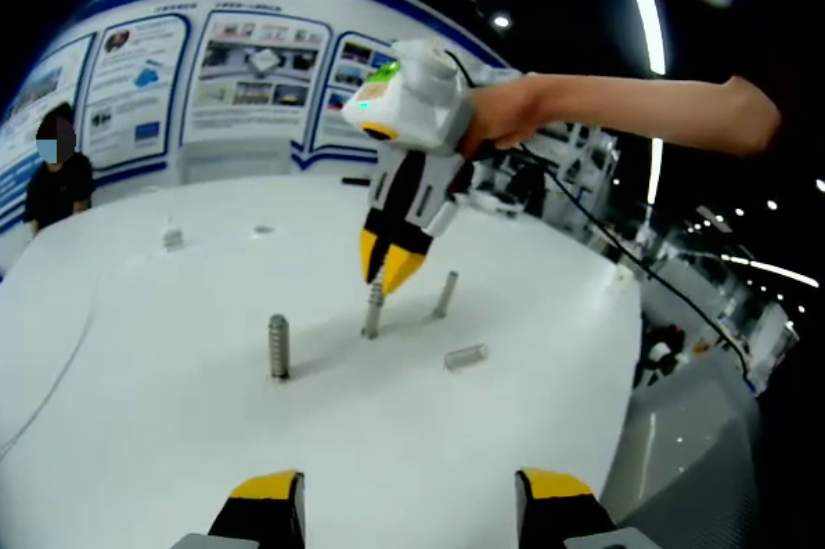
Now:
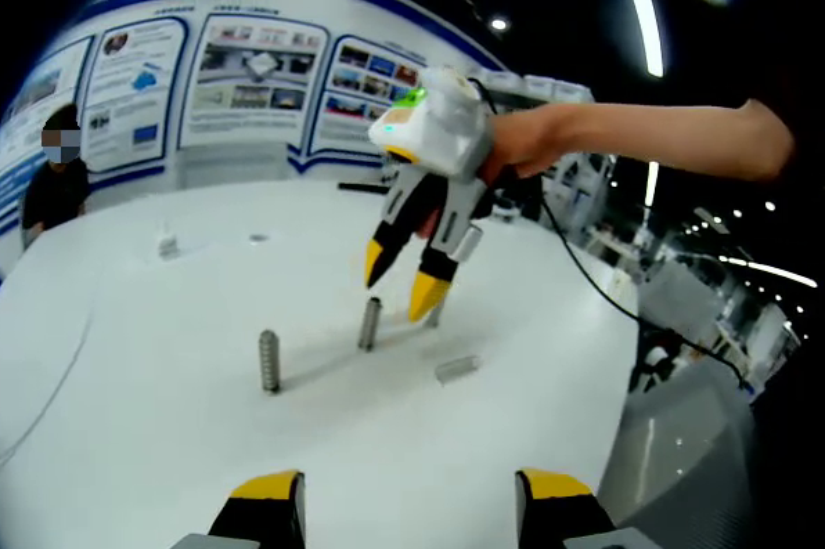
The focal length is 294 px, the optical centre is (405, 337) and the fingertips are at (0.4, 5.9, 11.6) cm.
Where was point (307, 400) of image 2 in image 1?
[315, 389]
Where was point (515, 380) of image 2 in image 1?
[521, 372]
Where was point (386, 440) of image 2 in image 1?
[394, 429]
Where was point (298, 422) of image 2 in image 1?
[304, 412]
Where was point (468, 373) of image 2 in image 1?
[476, 363]
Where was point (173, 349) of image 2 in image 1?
[178, 339]
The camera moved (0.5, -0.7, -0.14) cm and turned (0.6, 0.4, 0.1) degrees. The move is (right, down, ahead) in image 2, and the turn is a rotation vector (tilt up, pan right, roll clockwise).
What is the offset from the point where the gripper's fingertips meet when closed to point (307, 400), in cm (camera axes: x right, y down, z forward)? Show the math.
In image 1: (315, 389)
Lens distortion: small
Corrected for the turn = (315, 389) rotated by (-0.6, -0.4, -0.1) degrees = (313, 392)
Disparity in y = 392 - 400 = -8 px, too small to triangulate
Depth ≈ 22.6 cm
Right of the camera ≈ -7.9 cm
Down from the camera ≈ 5.1 cm
From the fingertips = (right, down, depth) - fingertips = (-7.9, 5.1, 22.6) - (0.4, 5.9, 11.6) = (-8.3, -0.8, 11.0) cm
Between the fingers? no
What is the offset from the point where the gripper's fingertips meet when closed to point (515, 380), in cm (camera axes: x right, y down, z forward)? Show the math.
In image 1: (521, 372)
Lens distortion: small
Corrected for the turn = (521, 372) rotated by (-0.6, -0.4, -0.1) degrees = (519, 375)
Disparity in y = 375 - 380 = -5 px, too small to triangulate
Depth ≈ 31.4 cm
Right of the camera ≈ 12.5 cm
Down from the camera ≈ 4.9 cm
From the fingertips = (right, down, depth) - fingertips = (12.5, 4.9, 31.4) - (0.4, 5.9, 11.6) = (12.1, -1.0, 19.8) cm
Between the fingers? no
